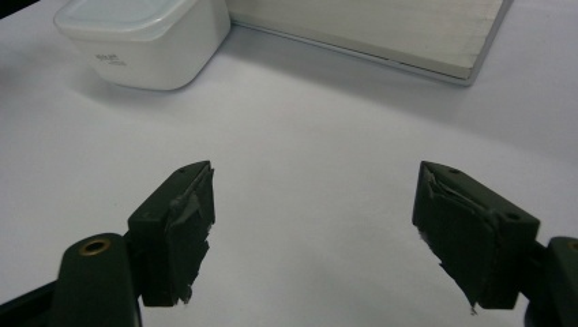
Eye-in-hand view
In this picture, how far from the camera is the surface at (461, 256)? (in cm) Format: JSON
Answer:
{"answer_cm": 7.7}
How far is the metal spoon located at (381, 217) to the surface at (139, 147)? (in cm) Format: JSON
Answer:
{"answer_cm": null}
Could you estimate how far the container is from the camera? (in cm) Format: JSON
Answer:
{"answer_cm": 21.1}
